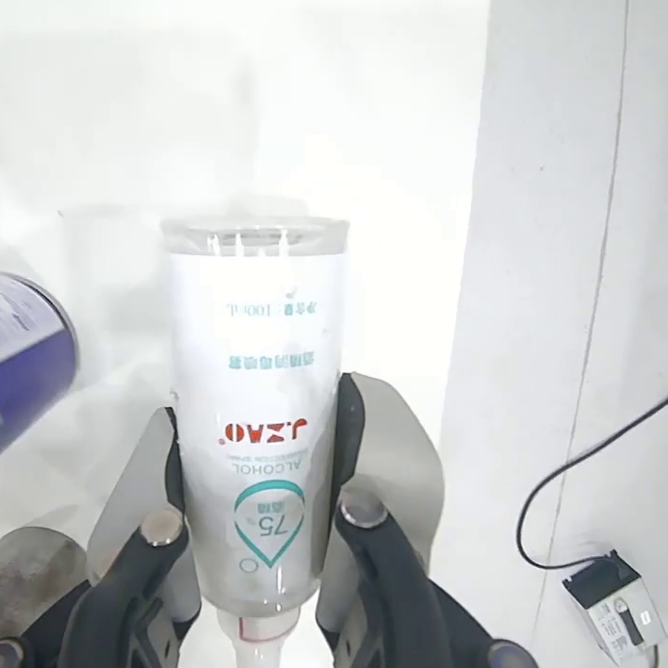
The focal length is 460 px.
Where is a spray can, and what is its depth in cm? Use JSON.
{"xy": [258, 288], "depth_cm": 7.7}
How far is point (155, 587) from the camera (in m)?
0.076
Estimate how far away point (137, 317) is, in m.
0.137
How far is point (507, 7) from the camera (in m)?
0.579
